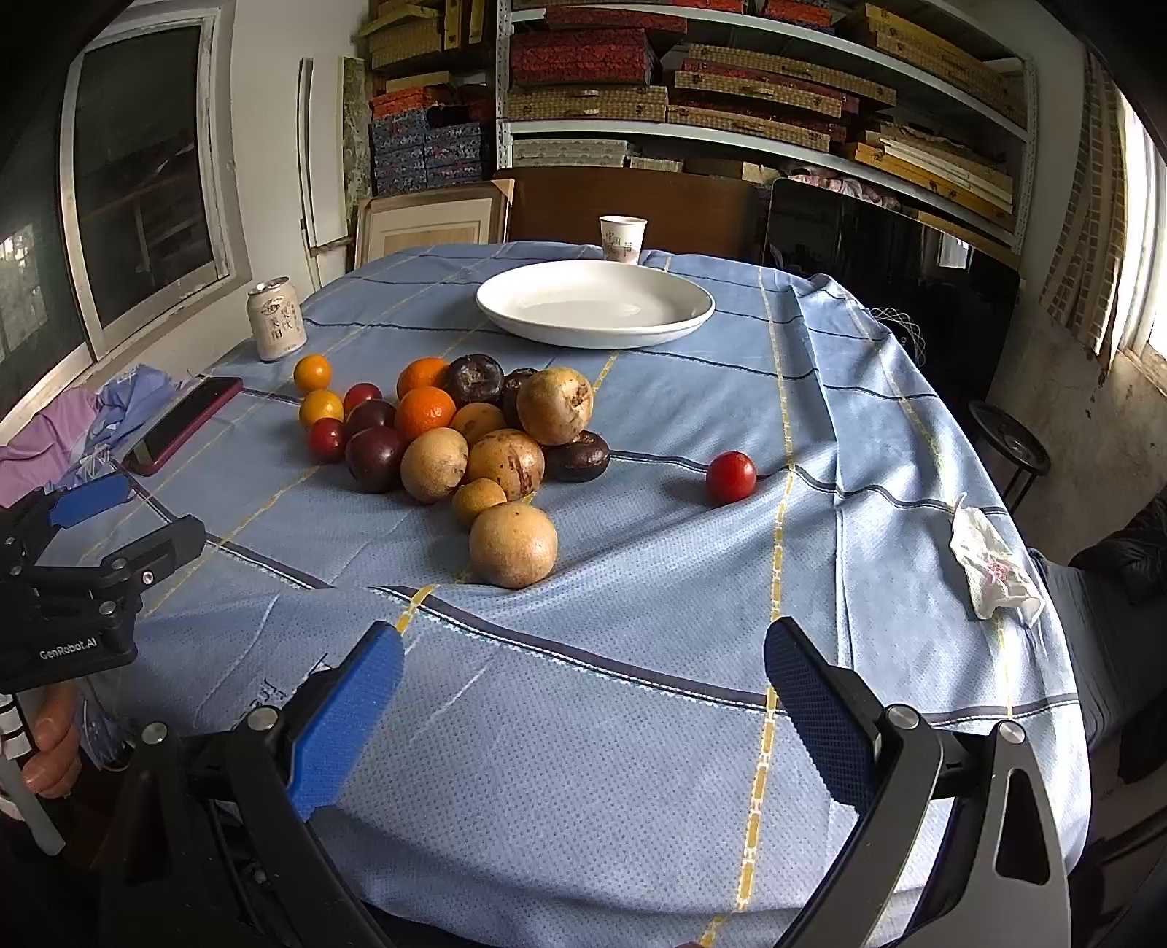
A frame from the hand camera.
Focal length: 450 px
When swapping the paper cup and the red fruit at [326, 436], which object travels toward the left of the frame: the paper cup or the red fruit at [326, 436]?
The paper cup.
Which of the paper cup or the tan round fruit at [512, 538] sits with a smaller gap to the image's upper border?
The paper cup.
If the robot must leave behind whichever item appears nearer the bottom of the photo, which of the red tomato at [731, 478] or the paper cup does it take?
The paper cup.
To crop the paper cup out of this picture while leaving the red fruit at [326, 436] in, which edge, right or left, should the crop come from?
Right.
If a lamp at the camera lit two equally pale objects, which would get more light, the tan round fruit at [512, 538] or the paper cup?
The tan round fruit.
First claim: the paper cup is closer to the camera than the red fruit at [326, 436]. Second claim: the red fruit at [326, 436] is closer to the camera than the paper cup. Which should be rejected, the first claim or the second claim?
The first claim.
